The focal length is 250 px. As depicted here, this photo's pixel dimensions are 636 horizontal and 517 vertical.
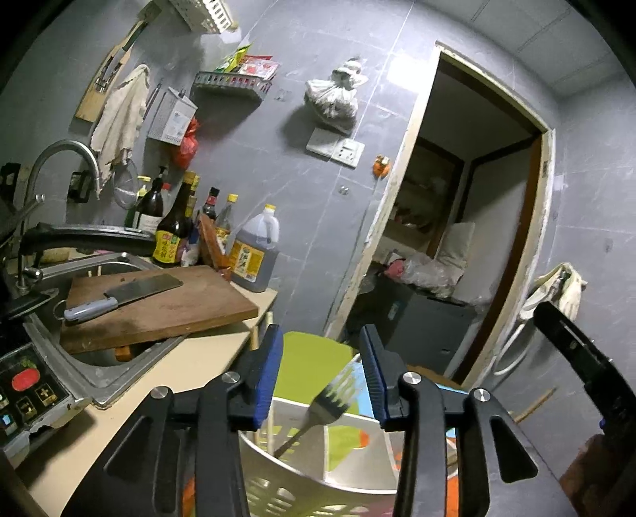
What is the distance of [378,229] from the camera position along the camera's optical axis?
77.3 cm

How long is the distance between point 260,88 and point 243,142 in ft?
0.651

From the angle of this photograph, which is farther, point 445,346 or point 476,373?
point 445,346

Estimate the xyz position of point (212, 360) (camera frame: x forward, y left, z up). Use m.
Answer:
(0.333, 0.165, -0.142)

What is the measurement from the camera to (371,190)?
73.7cm

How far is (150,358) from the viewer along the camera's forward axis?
0.850ft

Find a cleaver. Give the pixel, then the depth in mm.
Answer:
(123, 296), 333 mm

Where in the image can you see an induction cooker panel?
(28, 390)

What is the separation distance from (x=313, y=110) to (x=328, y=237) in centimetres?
40.8

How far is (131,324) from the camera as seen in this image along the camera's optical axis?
28.8 cm

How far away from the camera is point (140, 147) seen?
0.508 m

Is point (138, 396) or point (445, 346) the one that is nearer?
point (138, 396)

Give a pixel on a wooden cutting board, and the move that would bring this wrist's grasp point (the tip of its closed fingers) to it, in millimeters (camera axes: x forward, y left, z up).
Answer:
[167,306], offset (237, 269, -32)

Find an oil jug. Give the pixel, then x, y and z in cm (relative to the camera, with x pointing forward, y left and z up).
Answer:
(256, 250), at (66.6, 17.6, 5.1)

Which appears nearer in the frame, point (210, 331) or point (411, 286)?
point (210, 331)

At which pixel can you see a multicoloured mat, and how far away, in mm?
(310,358), 453 mm

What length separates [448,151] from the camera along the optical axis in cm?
183.8

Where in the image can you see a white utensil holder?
(301, 469)

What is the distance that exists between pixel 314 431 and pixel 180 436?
13.5 cm

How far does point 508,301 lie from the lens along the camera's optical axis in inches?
32.63

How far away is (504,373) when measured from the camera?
79.9cm

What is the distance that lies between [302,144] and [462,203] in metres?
1.669

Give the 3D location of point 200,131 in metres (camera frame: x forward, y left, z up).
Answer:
(0.695, 0.423, 0.491)
